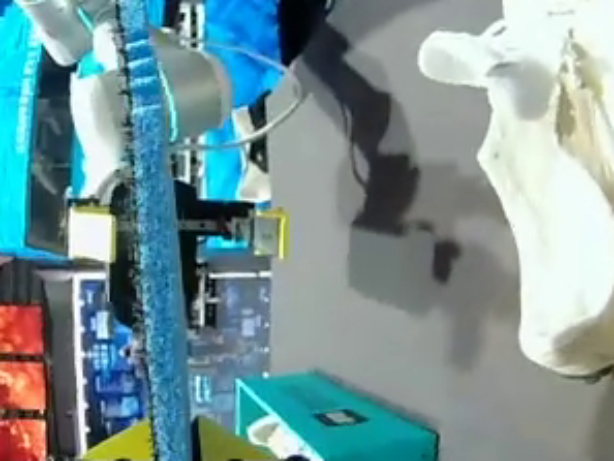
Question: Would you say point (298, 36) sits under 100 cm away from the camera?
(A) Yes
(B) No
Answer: B

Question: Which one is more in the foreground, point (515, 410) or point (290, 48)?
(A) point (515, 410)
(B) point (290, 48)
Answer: A

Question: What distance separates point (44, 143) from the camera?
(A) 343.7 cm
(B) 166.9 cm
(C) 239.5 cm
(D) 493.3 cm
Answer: C

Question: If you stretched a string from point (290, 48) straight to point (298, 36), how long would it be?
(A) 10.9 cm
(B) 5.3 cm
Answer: A

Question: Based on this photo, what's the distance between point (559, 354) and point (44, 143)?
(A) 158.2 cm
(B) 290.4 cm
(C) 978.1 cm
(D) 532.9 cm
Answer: B

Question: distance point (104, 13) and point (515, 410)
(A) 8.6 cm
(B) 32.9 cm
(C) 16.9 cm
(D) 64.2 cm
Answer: D

